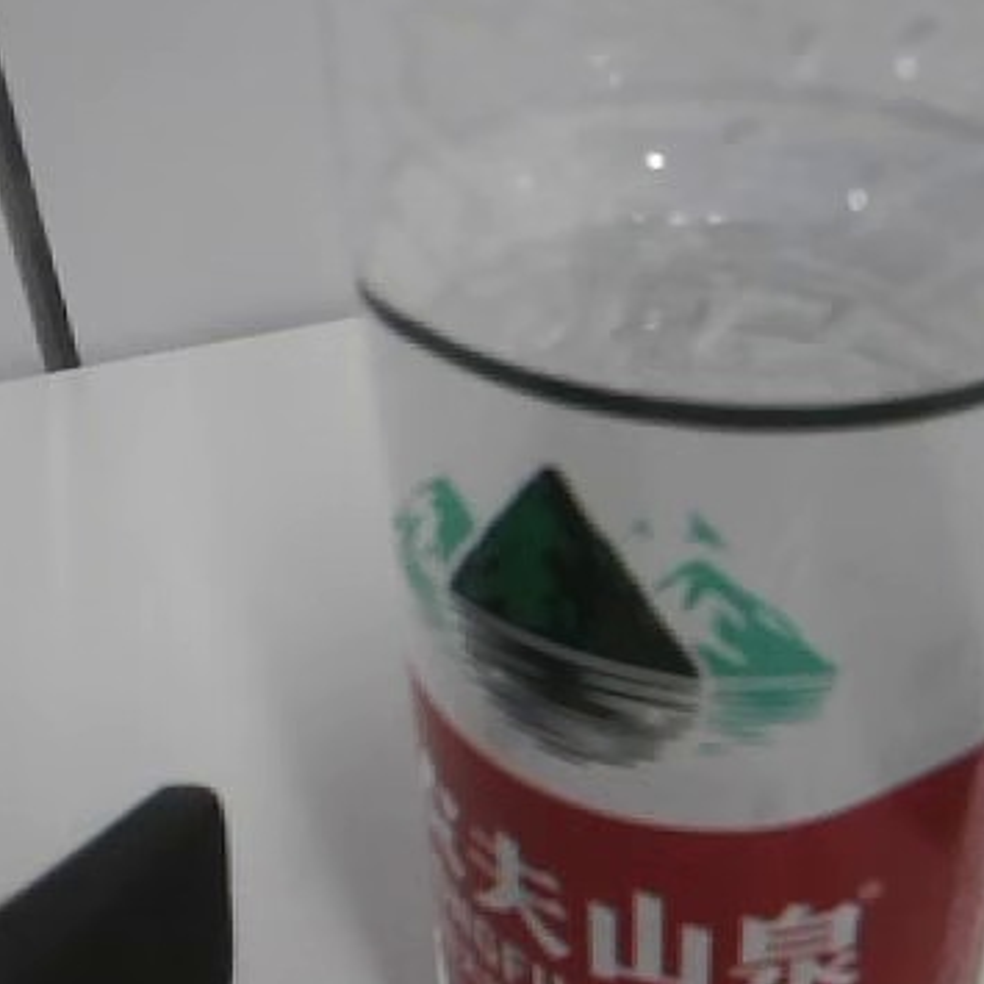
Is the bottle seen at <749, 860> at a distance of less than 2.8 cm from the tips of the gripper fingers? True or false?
True
